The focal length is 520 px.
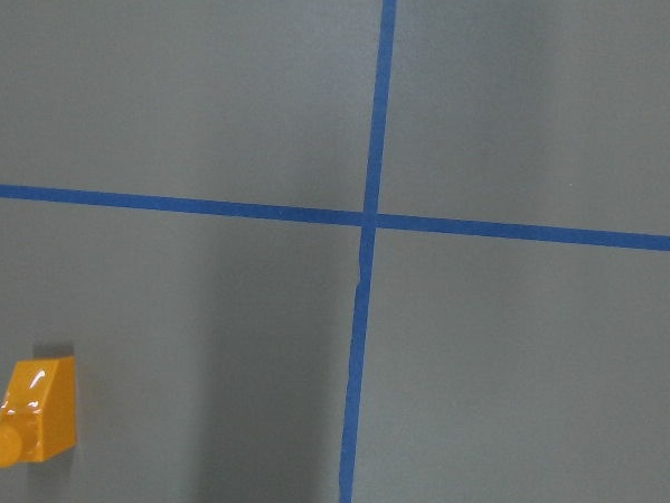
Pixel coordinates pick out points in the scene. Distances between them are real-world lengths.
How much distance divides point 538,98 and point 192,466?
1.154ft

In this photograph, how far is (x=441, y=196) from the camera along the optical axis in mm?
358

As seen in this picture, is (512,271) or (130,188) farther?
(130,188)

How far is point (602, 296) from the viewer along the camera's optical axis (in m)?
0.345

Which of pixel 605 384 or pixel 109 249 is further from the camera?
pixel 109 249

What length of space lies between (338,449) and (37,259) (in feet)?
0.849

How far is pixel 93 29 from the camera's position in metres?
0.388

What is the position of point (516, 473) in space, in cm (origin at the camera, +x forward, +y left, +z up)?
(34.6, -12.1, -14.8)

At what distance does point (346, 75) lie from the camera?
0.368m

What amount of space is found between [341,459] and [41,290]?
0.818ft

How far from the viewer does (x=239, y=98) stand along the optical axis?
0.375m

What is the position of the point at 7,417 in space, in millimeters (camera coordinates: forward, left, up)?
(338, 213, -108)

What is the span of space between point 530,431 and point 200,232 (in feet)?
0.870

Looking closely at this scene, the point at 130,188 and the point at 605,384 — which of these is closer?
the point at 605,384

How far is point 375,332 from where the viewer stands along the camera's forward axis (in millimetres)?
358

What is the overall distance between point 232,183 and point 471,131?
6.80 inches

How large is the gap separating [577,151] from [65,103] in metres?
0.372

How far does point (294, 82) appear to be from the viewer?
1.218ft

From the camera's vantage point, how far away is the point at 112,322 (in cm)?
37.7

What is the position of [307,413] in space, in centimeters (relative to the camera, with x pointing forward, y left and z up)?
(36.0, 1.9, -11.2)

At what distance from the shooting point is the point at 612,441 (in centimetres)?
34.1
